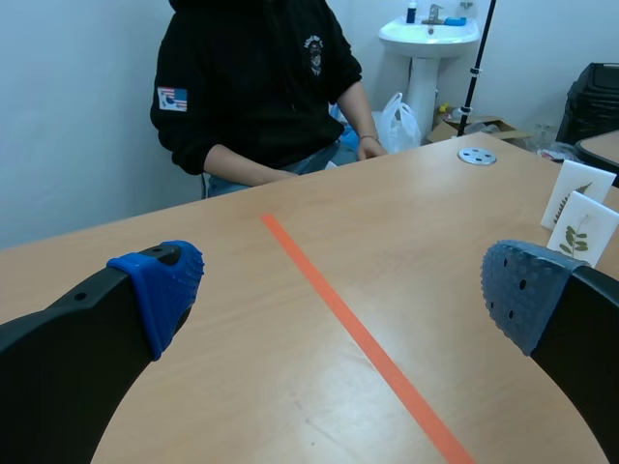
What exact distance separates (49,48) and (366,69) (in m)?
2.104

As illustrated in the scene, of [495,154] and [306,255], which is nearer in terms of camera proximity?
[306,255]

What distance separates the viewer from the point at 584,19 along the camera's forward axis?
2015 mm

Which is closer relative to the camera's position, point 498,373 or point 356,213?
point 498,373

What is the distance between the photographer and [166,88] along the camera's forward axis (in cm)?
83.0

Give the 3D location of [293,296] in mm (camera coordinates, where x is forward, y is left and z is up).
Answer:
(459, 22, -68)

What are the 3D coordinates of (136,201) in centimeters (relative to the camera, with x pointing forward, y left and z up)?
(100.5, 46.5, 10.2)

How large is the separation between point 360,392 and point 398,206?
345 millimetres

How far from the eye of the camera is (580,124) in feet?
6.564

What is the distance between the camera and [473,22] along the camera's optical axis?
2.225 meters

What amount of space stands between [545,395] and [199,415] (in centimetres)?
32.2

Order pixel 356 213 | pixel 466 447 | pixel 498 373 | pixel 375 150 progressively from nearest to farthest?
pixel 466 447 < pixel 498 373 < pixel 356 213 < pixel 375 150

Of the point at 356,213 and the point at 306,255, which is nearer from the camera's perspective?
the point at 306,255

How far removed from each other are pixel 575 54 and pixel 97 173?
8.142ft

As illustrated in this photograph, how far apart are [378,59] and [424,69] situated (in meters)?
0.360

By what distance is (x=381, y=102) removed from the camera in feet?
8.554

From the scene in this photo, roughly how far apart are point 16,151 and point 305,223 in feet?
2.112

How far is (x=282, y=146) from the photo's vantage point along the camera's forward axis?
94.1 cm

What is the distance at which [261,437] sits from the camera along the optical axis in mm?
324

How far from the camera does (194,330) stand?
1.366 feet

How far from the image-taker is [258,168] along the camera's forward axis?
2.920 ft

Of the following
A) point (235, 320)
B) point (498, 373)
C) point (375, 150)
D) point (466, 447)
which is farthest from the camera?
point (375, 150)

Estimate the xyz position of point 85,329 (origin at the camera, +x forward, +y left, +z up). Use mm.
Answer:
(71, 43, -17)
